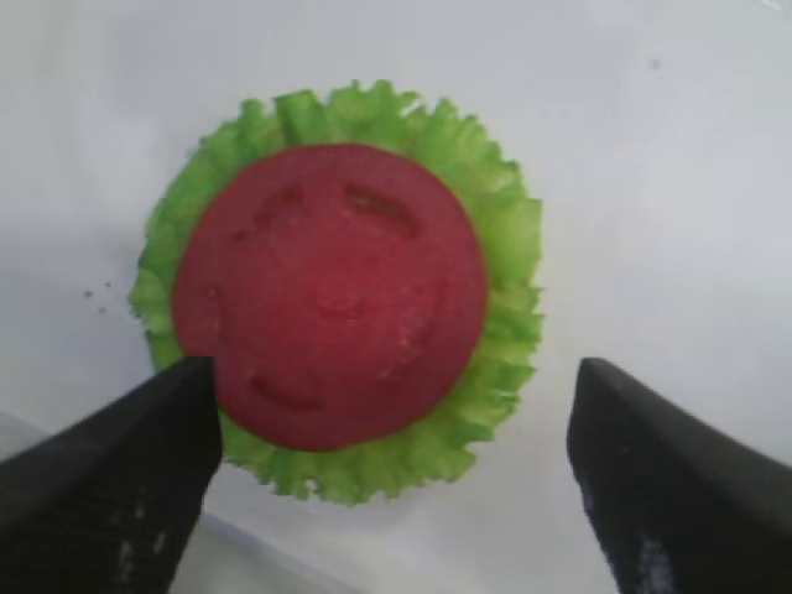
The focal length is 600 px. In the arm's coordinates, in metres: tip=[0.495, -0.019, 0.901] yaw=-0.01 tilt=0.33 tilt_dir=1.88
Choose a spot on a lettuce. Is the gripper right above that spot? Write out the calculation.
Lettuce: pixel (501, 223)
Spot straight below the gripper: (411, 365)
Offset right in the image ≈ 0.024 m
Offset up in the image ≈ 0.037 m
Image right, in the arm's axes = (cos(yaw), sin(yaw)) = (cos(-0.01), sin(-0.01)) = (1.000, -0.010)
Image up, in the arm's axes = (-sin(yaw), cos(yaw)) = (0.010, 1.000)
Move = offset right · image right + offset up · image up = 0.024 · (1.000, -0.010) + 0.037 · (0.010, 1.000) = (0.024, 0.037) m
New position = tip + move = (0.495, -0.019) + (0.024, 0.037) = (0.519, 0.018) m
Length of the move = √(0.024² + 0.037²) = 0.044 m
Lined up (within 0.02 m)? 0.044 ≥ 0.02, so no
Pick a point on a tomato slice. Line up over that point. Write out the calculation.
Tomato slice: pixel (328, 291)
Spot straight below the gripper: (411, 365)
Offset right in the image ≈ -0.021 m
Offset up in the image ≈ 0.020 m
Image right, in the arm's axes = (cos(yaw), sin(yaw)) = (cos(-0.01), sin(-0.01)) = (1.000, -0.010)
Image up, in the arm's axes = (-sin(yaw), cos(yaw)) = (0.010, 1.000)
Move = offset right · image right + offset up · image up = -0.021 · (1.000, -0.010) + 0.020 · (0.010, 1.000) = (-0.021, 0.020) m
New position = tip + move = (0.495, -0.019) + (-0.021, 0.020) = (0.474, 0.001) m
Length of the move = √((-0.021)² + 0.020²) = 0.029 m
Lined up before the move (within 0.02 m)? 0.029 ≥ 0.02, so no
